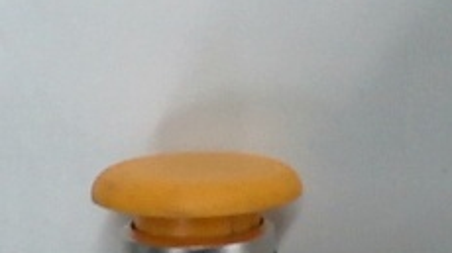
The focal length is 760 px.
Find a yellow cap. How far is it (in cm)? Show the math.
Position in the image: (181, 197)
Opposite edges: (95, 201), (299, 194)
Span in the image = √((299 - 95)² + (201 - 194)²) = 204 px
Actual span ≈ 3.7 cm
Depth = focal length × actual span / span in the image = 760 × 3.7 / 204 = 13.8 cm
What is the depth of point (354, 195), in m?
0.168
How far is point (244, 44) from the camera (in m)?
0.163
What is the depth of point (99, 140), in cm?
16.6
